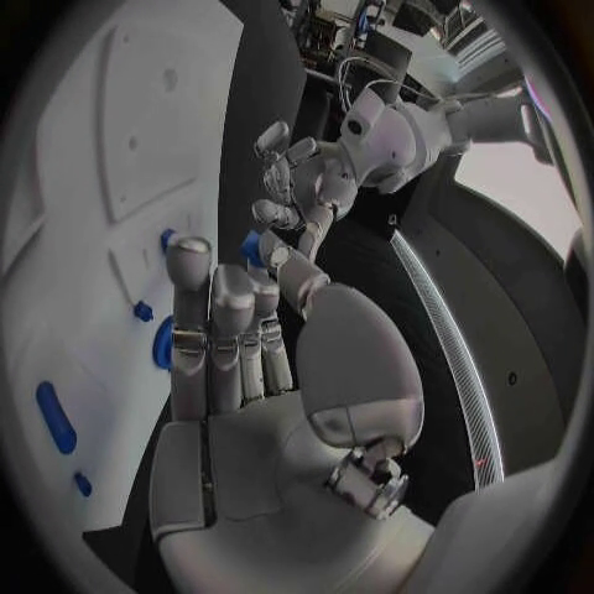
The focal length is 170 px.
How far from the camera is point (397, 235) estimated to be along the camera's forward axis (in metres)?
2.184

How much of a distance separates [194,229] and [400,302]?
167.8 cm

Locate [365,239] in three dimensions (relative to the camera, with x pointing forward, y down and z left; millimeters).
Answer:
(1997, -583, -948)

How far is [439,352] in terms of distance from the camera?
1172mm

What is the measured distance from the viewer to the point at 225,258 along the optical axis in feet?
1.129

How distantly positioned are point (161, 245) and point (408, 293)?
2003 mm

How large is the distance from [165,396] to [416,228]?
103.14 inches

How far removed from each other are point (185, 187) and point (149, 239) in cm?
6.0

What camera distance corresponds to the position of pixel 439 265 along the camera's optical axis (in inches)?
55.32

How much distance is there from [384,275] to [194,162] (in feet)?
5.927

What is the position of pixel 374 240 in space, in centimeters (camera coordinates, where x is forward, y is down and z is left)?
(210.1, -60.9, -113.1)

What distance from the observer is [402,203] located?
2.028 metres

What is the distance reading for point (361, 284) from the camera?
4.440 ft

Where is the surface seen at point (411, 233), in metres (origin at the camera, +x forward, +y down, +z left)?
(1.910, -0.694, -1.649)

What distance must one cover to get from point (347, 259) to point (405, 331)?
732 millimetres

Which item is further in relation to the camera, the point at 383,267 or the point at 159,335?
the point at 383,267

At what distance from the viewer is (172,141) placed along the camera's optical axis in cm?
10.0

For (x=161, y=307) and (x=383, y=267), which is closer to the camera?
(x=161, y=307)

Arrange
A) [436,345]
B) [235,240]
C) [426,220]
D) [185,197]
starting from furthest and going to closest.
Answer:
[426,220] → [436,345] → [235,240] → [185,197]

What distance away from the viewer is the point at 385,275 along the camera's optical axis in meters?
1.610

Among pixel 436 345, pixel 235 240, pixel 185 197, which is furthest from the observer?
pixel 436 345

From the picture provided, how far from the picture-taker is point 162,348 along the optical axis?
0.164 metres

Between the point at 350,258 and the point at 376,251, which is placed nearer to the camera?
the point at 350,258
